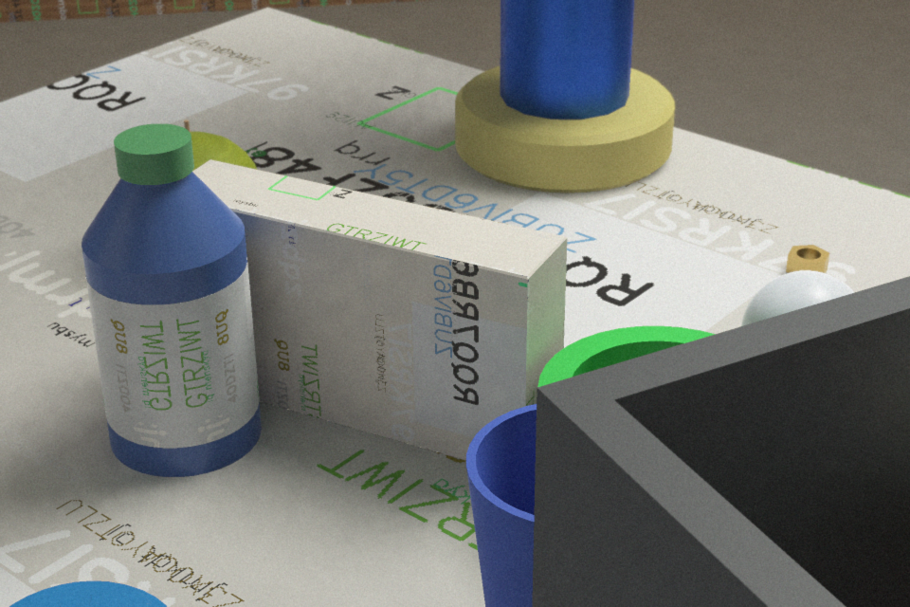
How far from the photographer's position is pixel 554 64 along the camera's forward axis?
0.864m

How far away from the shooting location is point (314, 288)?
0.645m

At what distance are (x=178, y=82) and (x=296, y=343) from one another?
16.48 inches

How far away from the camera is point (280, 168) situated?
35.81 inches

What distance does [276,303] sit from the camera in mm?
659

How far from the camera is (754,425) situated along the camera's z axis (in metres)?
0.408

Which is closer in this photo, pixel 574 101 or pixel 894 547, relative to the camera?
pixel 894 547

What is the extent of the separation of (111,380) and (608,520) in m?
0.318

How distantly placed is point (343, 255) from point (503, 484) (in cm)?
15.6

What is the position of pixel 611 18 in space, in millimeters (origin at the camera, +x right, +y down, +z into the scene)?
(88, -159, 858)

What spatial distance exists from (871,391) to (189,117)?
0.638 meters

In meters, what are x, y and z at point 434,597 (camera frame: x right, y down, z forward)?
(-0.008, 0.110, 0.575)

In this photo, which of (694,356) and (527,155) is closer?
(694,356)

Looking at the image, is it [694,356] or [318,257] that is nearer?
[694,356]

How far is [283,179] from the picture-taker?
0.671 m

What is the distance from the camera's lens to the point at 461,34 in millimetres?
3164

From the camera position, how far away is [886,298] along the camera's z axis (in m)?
0.422
